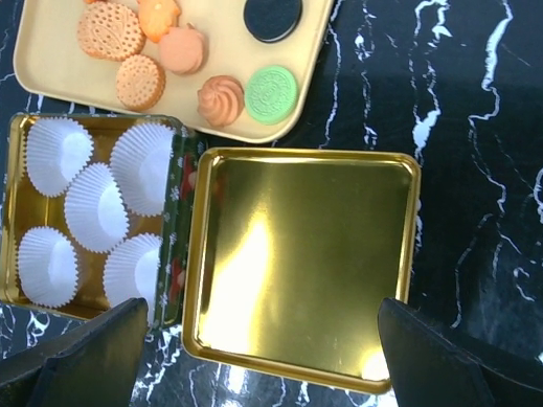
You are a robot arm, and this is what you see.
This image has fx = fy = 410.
Reading the picture as a north-up map, is the black cookie @ (272, 20) further south than the orange-pink swirl cookie @ (221, 94)?
no
Sweeping a ruler's edge bottom-to-top across the picture, which object does it meet first, the orange-pink swirl cookie @ (221, 94) or the black cookie @ (272, 20)?
the orange-pink swirl cookie
